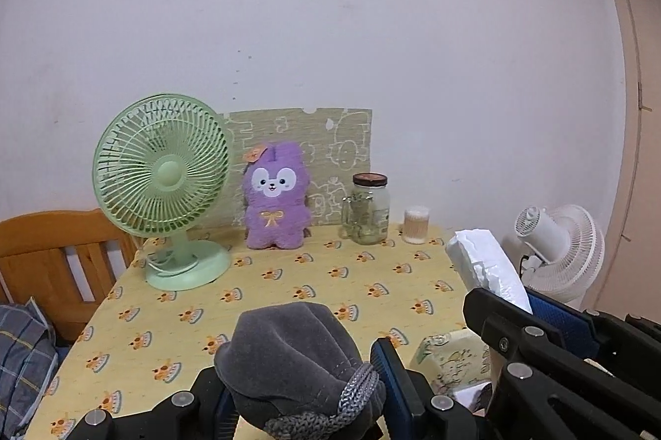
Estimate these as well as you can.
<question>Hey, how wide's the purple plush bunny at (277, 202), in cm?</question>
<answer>12.1 cm</answer>
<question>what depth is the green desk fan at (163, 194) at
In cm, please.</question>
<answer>37.8 cm</answer>
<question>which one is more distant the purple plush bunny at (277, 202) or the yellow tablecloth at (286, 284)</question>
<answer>the purple plush bunny</answer>
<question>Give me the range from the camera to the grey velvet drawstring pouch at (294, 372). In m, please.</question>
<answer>0.081 m</answer>
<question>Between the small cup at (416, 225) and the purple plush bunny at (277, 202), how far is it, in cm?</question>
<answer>29.4 cm</answer>
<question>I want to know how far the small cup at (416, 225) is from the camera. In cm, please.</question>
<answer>61.8 cm</answer>
